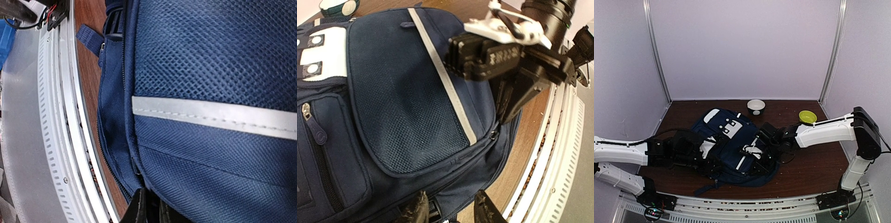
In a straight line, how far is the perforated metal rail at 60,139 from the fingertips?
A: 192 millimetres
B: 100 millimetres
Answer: A
